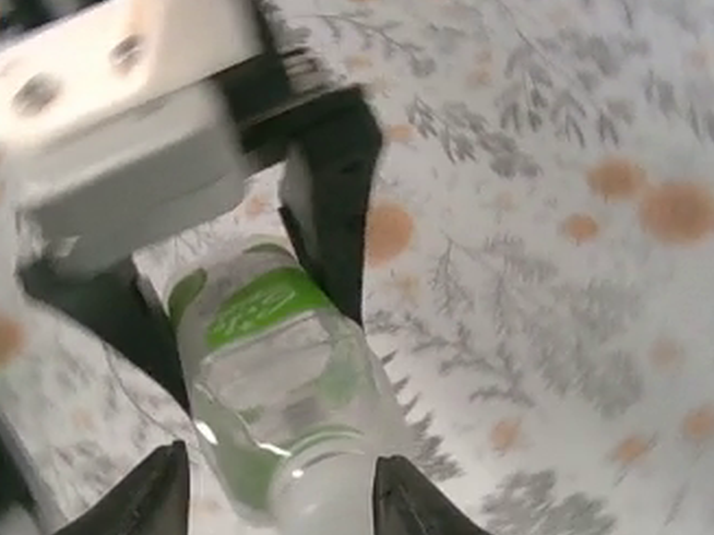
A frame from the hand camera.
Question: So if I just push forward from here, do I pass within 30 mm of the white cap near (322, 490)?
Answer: no

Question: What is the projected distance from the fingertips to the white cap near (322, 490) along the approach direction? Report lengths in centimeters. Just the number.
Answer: 2.3

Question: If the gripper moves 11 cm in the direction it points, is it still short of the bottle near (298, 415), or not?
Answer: no

